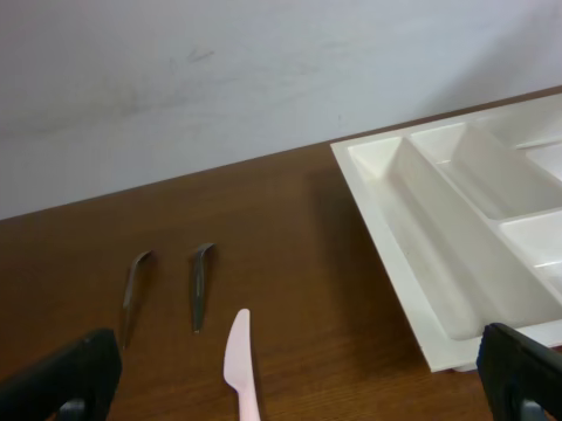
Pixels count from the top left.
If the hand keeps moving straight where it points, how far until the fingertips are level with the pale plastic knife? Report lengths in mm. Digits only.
139

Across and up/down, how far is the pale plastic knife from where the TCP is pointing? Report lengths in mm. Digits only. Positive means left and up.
+50, -161

